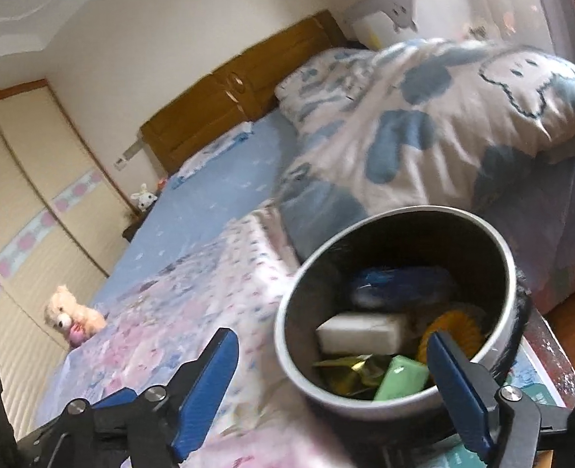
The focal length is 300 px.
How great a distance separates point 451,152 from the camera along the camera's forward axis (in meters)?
0.328

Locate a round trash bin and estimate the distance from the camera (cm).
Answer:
(291, 357), 23.1 cm

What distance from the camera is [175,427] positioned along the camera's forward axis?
0.211 ft

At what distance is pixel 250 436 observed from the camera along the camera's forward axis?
201 millimetres

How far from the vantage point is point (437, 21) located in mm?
826

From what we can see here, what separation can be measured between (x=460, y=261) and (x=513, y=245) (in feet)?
0.818

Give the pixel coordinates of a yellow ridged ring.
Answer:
[454,325]

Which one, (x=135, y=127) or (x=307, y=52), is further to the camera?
(x=135, y=127)

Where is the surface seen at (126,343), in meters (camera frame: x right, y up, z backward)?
(-0.308, -0.196, -0.482)

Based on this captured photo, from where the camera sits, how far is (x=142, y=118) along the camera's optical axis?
7.467ft

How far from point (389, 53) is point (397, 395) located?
3.471 ft

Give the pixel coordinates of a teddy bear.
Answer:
(70, 312)

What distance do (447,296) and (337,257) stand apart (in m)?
0.121

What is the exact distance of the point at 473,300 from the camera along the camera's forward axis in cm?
27.5

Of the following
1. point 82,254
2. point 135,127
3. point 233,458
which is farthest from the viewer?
point 135,127

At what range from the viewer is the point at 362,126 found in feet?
1.582

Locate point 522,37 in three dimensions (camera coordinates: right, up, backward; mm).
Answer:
(575, 533, -479)

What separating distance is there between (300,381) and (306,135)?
67.4cm

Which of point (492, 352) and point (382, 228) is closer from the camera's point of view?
point (492, 352)

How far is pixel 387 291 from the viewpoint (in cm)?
27.2

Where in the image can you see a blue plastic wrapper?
(397, 285)

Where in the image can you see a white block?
(363, 332)

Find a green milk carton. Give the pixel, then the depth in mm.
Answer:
[401, 376], 197 mm
